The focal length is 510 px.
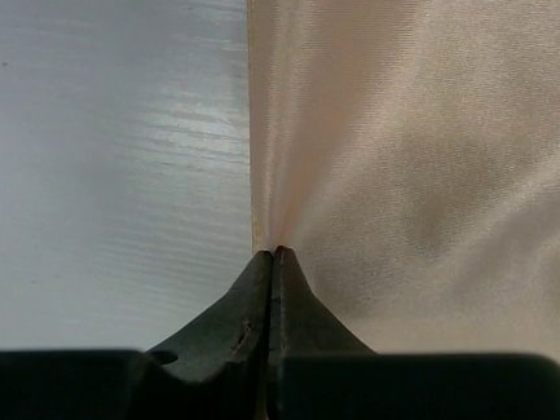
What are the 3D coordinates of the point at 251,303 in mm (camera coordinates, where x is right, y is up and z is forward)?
(-6, -18, 103)

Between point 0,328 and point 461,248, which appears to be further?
point 0,328

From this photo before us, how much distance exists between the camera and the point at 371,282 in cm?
16.5

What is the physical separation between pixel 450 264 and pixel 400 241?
0.017 metres

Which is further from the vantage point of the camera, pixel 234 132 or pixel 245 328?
pixel 234 132

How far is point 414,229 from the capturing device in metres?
0.155

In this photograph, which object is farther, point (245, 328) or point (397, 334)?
point (397, 334)

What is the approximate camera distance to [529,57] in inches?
5.08

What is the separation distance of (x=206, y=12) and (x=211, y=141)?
37 mm

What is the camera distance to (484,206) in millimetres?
148

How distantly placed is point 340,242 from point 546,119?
0.068 metres

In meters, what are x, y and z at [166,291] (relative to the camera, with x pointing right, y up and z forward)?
(-0.040, -0.028, 0.180)

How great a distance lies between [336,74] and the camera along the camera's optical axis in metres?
0.139

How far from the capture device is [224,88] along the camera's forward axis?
0.148 m

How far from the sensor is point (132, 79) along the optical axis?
0.495 feet

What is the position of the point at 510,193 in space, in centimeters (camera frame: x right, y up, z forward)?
(6.6, 0.5, 14.5)

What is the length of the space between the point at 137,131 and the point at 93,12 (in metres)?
0.036

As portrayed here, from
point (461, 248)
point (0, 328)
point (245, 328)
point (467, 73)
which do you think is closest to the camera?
point (245, 328)

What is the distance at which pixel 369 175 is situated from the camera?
15.0 centimetres

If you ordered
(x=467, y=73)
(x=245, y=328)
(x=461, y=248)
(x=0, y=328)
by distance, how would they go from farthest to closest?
(x=0, y=328) > (x=461, y=248) > (x=467, y=73) > (x=245, y=328)

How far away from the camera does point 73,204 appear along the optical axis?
171 millimetres

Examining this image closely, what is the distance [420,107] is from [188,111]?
0.221 ft

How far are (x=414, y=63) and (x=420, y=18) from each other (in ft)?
0.038
